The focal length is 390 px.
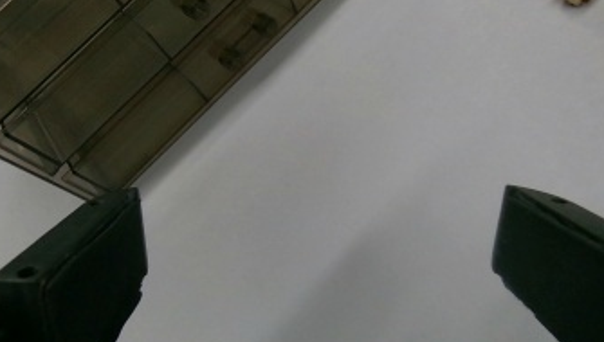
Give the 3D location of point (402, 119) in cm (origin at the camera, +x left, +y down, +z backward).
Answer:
(-4.5, -2.3, -17.9)

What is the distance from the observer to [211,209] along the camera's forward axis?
0.617 feet

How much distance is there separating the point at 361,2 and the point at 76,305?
0.207 m

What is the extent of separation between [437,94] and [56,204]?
21.8 centimetres

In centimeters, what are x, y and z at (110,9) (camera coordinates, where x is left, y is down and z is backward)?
(7.8, -6.6, -15.6)

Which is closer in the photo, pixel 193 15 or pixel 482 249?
pixel 482 249

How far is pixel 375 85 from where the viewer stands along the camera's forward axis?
0.192 meters

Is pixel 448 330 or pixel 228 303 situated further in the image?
pixel 228 303

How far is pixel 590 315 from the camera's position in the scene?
0.073 meters

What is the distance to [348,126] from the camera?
7.31 inches

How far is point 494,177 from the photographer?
0.510 ft

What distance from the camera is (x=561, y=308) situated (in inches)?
3.13

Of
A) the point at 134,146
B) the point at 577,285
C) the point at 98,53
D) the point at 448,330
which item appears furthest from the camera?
the point at 134,146

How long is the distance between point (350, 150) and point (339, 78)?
0.140ft

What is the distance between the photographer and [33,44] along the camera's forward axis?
0.474ft

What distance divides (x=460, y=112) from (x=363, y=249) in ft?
0.237

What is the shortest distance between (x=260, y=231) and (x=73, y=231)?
10.9 centimetres

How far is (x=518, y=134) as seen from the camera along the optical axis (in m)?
0.160

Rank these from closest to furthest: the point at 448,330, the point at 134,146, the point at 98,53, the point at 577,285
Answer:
the point at 577,285, the point at 448,330, the point at 98,53, the point at 134,146

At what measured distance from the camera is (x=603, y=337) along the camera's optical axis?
7.1cm

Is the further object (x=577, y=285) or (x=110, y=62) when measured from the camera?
(x=110, y=62)

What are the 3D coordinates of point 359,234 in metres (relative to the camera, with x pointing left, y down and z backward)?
(-0.023, 0.026, -0.161)

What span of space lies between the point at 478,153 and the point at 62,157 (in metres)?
0.183
